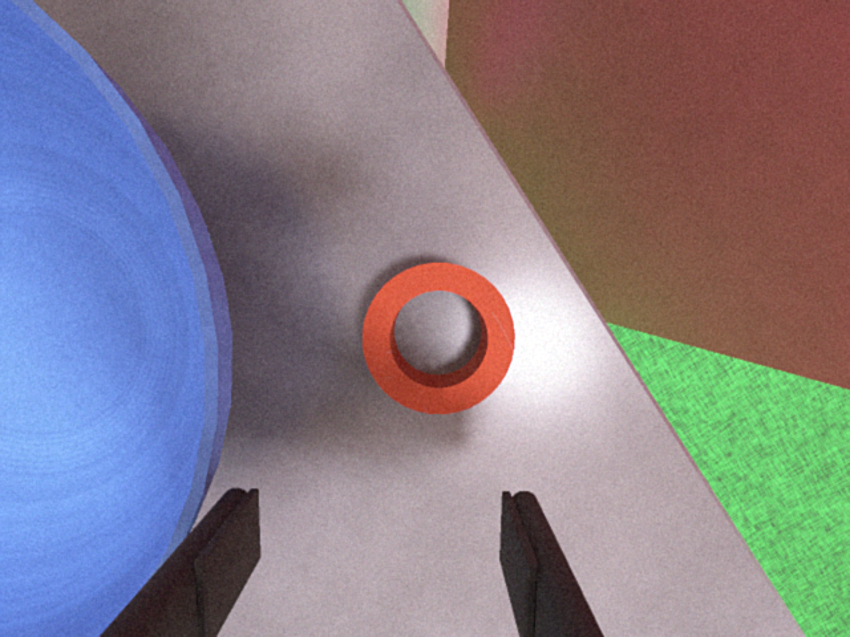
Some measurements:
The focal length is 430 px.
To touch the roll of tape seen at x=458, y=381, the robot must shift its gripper 2 cm to the right, 3 cm up and 4 cm forward.
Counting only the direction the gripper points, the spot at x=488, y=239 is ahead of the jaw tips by 5 cm.
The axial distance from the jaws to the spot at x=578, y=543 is 5 cm.
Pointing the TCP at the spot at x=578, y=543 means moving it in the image down.
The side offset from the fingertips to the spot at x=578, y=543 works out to 7 cm to the right.
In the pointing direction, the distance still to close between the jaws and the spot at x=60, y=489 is 4 cm.
